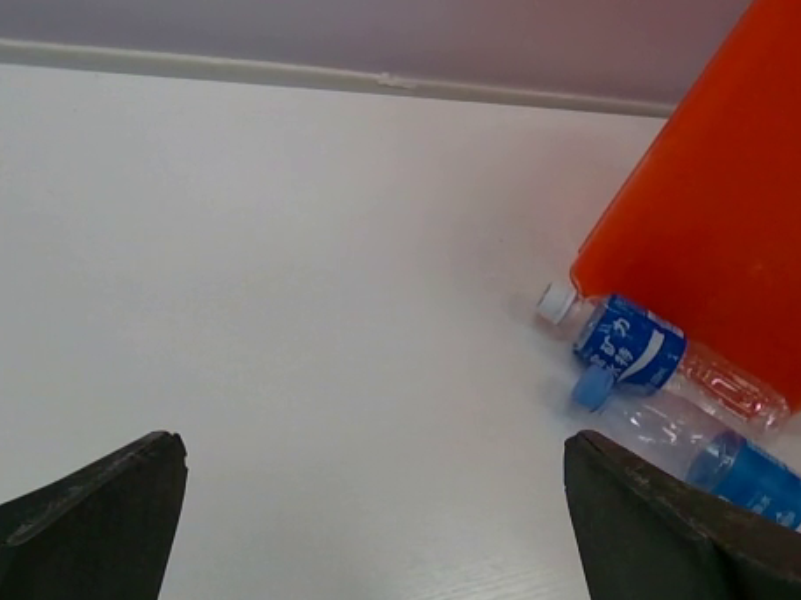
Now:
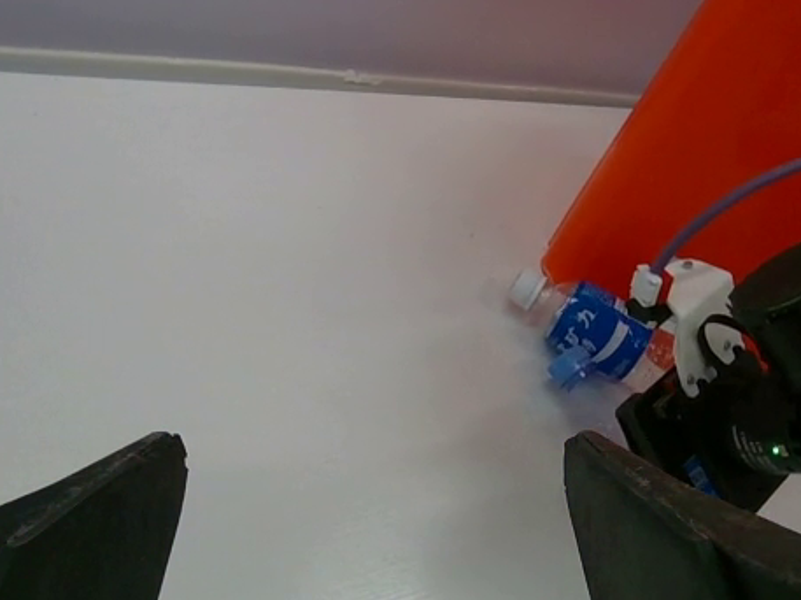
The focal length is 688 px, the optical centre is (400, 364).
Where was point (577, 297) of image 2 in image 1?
[610, 306]
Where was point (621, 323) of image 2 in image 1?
[656, 333]
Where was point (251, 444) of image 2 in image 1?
[274, 443]
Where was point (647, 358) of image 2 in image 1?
[681, 371]
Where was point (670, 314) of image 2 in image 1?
moved
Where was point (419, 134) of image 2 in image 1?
[452, 139]
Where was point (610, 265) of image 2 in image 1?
[643, 278]
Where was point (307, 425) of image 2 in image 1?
[330, 426]
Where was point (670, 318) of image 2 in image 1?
moved
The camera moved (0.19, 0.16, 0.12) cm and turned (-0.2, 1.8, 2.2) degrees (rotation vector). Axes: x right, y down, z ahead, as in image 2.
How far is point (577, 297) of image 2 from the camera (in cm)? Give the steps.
Same point in image 1: (610, 306)
Lens distortion: small
Without the rotation = (610, 306) rotated by (0.2, -1.8, -2.2) degrees = (584, 297)
Parallax in x = 584 − 577 = 7 px, too small to triangulate
Depth ≈ 54.1 cm
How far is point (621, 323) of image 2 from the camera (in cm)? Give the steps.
Same point in image 1: (656, 333)
Lens distortion: small
Without the rotation = (656, 333) rotated by (0.2, -1.8, -2.2) degrees = (630, 322)
Parallax in x = 630 − 621 = 9 px, too small to triangulate
Depth ≈ 53.3 cm
